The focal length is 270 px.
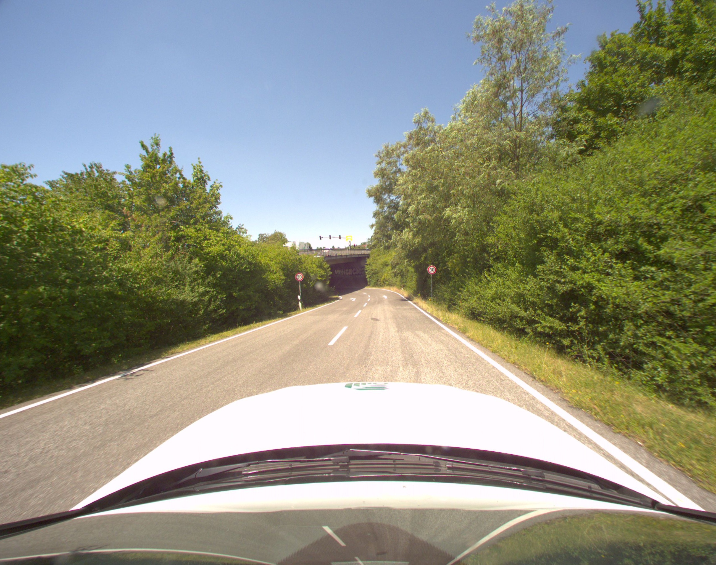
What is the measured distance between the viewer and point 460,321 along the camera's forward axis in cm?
926

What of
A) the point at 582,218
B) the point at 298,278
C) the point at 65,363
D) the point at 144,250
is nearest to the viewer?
the point at 582,218

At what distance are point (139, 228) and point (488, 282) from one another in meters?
13.6

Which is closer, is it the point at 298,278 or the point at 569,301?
the point at 569,301

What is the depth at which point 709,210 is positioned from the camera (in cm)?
332

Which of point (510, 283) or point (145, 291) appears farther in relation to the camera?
point (145, 291)

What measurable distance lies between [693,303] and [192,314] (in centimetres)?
1274

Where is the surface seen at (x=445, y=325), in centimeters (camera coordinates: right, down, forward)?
(286, 151, 922)

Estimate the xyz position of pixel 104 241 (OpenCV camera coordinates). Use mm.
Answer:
(-6117, -911, 6327)

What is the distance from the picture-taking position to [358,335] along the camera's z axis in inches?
310

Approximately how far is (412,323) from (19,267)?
9.49m

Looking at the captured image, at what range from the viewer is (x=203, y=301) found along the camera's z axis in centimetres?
1036

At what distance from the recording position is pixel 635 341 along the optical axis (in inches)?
149

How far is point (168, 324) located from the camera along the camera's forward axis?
28.2 feet

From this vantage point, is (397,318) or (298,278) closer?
(397,318)

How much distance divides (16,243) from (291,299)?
48.0ft

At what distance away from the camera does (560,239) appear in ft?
16.3

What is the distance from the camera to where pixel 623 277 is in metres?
4.10

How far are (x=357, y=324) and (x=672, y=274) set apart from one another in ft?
26.8

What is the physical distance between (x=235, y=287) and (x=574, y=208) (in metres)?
12.5

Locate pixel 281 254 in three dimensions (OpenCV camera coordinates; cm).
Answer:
(-639, -202, 2087)

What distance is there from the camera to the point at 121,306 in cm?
653

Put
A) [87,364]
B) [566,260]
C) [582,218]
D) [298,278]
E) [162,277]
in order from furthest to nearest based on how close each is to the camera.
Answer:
1. [298,278]
2. [162,277]
3. [87,364]
4. [566,260]
5. [582,218]
